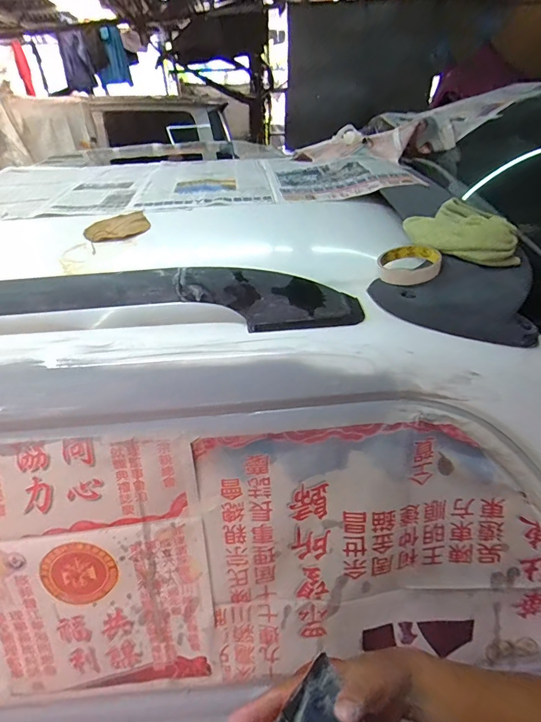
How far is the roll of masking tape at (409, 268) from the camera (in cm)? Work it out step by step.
Opposite edges: (378, 267), (442, 259)
Physical span ≈ 8.8 cm
Span in pixels = √((442 - 378)² + (267 - 259)²) = 64 px
Focal length ≈ 410 px
Depth = focal length × physical span / span in pixels = 410 × 8.8 / 64 = 56.4 cm
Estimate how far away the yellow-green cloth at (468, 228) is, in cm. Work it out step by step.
Opposite edges: (402, 221), (520, 261)
Physical span ≈ 17.9 cm
Span in pixels = √((520 - 402)² + (261 - 221)²) = 125 px
Depth = focal length × physical span / span in pixels = 410 × 17.9 / 125 = 58.7 cm
